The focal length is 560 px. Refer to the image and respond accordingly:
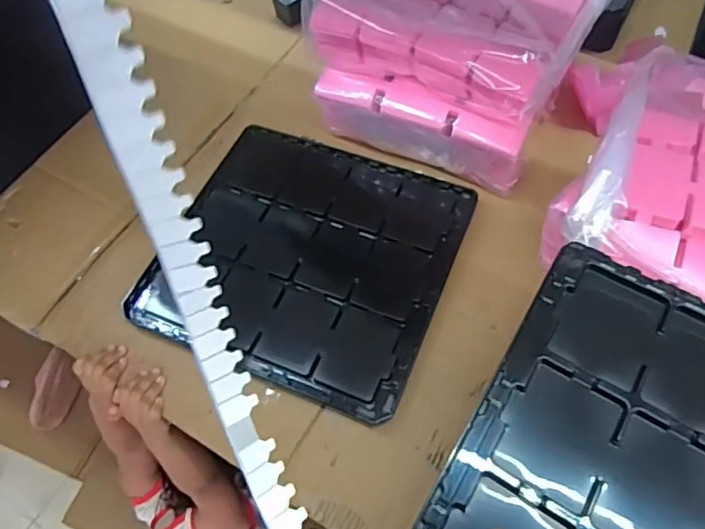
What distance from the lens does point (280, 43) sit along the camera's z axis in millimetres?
1061

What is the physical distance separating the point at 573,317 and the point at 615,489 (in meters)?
0.141

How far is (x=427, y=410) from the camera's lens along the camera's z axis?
681mm

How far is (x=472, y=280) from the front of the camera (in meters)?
0.737

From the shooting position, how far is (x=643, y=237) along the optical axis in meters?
0.561

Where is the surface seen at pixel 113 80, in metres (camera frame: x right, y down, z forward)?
(-0.113, -0.089, 0.272)

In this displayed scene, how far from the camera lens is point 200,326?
411mm

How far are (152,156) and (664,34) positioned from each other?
930 millimetres

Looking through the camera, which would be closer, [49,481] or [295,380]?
[295,380]

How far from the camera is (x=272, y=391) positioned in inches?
27.92

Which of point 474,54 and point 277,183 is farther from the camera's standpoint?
point 277,183

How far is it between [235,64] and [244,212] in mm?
392

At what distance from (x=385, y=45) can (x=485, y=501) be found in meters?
0.524

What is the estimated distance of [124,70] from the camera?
0.273 metres

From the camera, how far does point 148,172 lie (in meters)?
0.322

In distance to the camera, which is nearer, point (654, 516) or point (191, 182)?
point (654, 516)

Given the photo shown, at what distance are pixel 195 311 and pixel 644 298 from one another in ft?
1.255

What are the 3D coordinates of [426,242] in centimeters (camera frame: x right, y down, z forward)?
(10.3, -3.2, 76.6)

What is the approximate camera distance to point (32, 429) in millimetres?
1491

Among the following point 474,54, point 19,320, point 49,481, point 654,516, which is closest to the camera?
point 654,516

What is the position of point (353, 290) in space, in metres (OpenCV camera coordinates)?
(0.004, 0.031, 0.743)

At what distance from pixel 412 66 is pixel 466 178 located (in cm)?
18.5

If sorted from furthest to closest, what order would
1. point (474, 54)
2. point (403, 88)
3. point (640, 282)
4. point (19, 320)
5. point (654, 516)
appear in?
1. point (19, 320)
2. point (403, 88)
3. point (474, 54)
4. point (640, 282)
5. point (654, 516)
